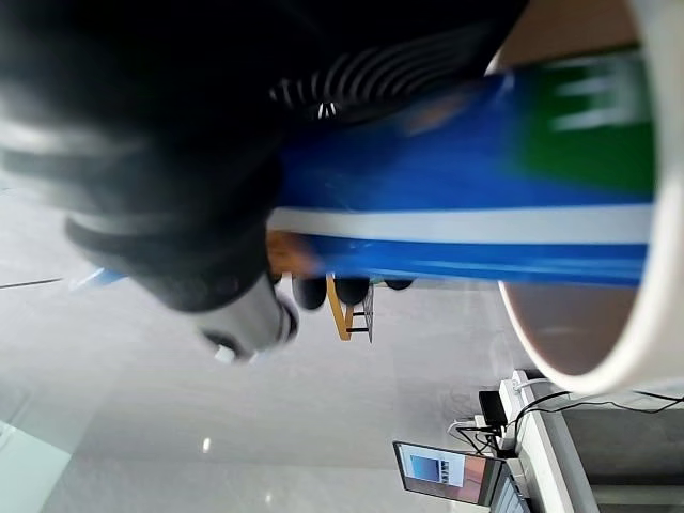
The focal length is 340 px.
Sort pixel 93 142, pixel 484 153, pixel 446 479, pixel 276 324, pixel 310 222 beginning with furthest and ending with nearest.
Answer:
pixel 446 479
pixel 276 324
pixel 310 222
pixel 484 153
pixel 93 142

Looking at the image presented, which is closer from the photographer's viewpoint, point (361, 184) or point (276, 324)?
point (361, 184)

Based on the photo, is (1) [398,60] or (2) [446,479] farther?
(2) [446,479]

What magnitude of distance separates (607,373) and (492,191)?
55mm

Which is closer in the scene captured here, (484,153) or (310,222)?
(484,153)

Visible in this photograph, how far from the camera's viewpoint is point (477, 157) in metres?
0.080

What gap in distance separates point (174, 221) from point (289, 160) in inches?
1.81

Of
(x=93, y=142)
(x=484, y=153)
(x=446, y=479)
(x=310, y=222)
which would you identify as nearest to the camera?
(x=93, y=142)

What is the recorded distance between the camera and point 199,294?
8.2 cm

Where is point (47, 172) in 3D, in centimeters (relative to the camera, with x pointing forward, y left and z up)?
(5.1, 4.2, 1.5)

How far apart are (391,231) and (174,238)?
57 millimetres

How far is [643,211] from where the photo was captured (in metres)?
0.064

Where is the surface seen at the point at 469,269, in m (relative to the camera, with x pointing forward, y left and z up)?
(0.104, -0.045, 0.001)

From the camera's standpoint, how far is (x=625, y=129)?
50mm

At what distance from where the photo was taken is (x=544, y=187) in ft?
0.254

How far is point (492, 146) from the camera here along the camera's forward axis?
0.077m

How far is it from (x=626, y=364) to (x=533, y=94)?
0.065 meters

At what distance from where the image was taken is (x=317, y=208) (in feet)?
0.326

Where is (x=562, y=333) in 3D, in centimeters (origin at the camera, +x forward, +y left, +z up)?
(11.5, -8.2, -2.1)

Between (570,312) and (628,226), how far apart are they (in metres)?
0.060

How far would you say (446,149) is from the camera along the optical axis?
0.086 metres

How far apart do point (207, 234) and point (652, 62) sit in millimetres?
73

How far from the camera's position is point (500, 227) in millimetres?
83
